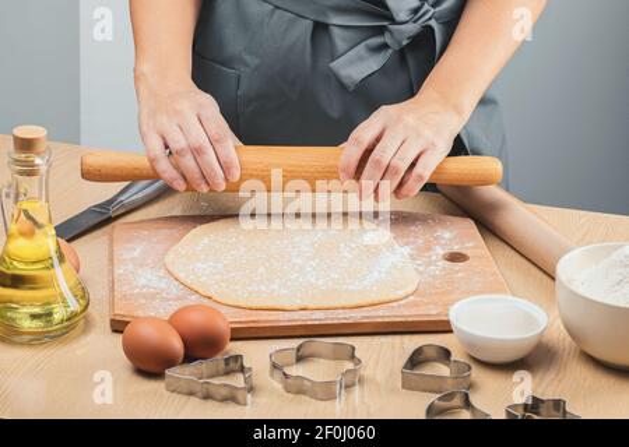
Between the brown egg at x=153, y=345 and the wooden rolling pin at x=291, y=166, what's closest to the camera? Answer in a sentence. Pretty sure it's the brown egg.
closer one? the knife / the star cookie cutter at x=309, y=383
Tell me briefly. The star cookie cutter, by the look of it.
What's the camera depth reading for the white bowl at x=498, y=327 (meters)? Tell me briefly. Close to 1.63m.
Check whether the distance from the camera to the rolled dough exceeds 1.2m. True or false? true
